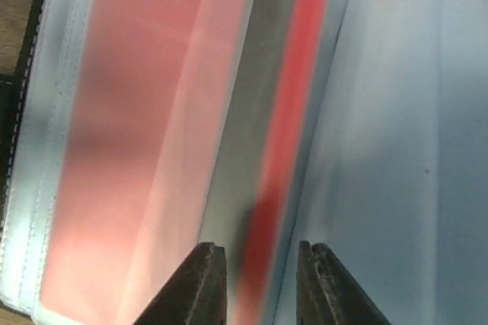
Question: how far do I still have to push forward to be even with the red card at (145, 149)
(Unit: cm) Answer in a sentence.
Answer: Counting only the direction the gripper points, the red card at (145, 149) is ahead of the jaw tips by 2.4 cm.

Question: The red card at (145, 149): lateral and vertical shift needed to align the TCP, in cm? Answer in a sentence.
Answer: The in-plane displacement between the gripper axis and the red card at (145, 149) amounts to 2.7 cm left and 1.4 cm up.

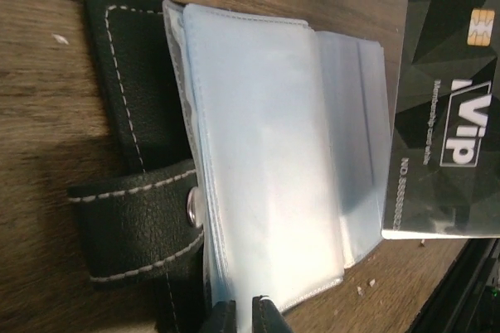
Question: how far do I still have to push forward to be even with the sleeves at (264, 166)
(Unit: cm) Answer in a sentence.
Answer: Counting only the direction the gripper points, the sleeves at (264, 166) are ahead of the jaw tips by 2.1 cm.

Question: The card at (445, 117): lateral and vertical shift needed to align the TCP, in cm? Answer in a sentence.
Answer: The in-plane displacement between the gripper axis and the card at (445, 117) amounts to 7.3 cm right and 5.0 cm up.

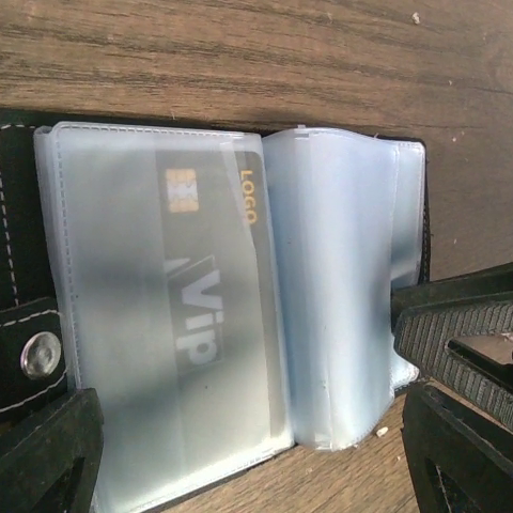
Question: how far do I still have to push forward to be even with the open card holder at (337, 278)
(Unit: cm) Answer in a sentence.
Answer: Counting only the direction the gripper points, the open card holder at (337, 278) is ahead of the jaw tips by 4.3 cm.

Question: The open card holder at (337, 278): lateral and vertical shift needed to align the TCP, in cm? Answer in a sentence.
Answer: The in-plane displacement between the gripper axis and the open card holder at (337, 278) amounts to 2.6 cm right and 1.2 cm up.

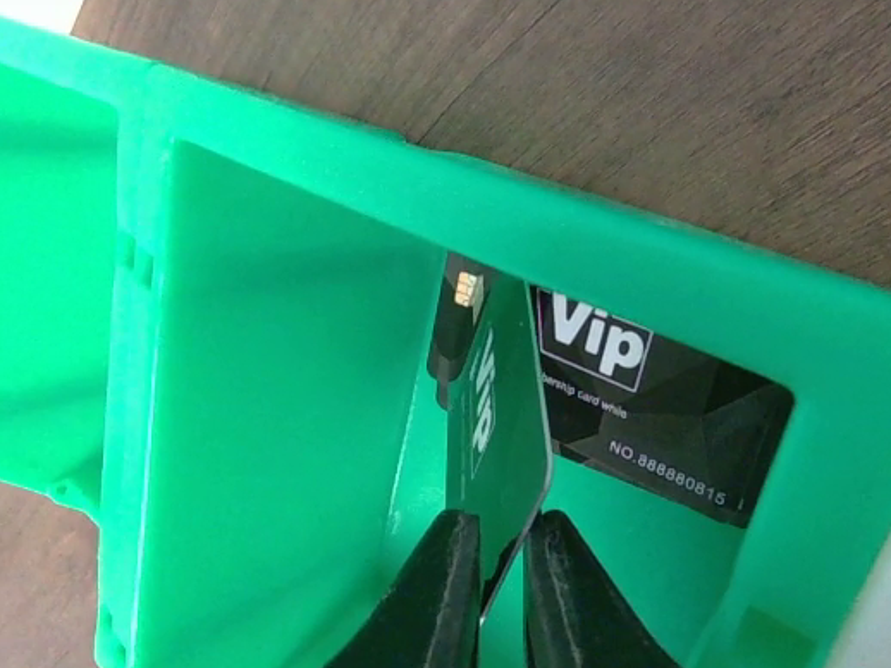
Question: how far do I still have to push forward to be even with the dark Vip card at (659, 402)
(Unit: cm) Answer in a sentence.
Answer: Counting only the direction the gripper points, the dark Vip card at (659, 402) is ahead of the jaw tips by 5.2 cm.

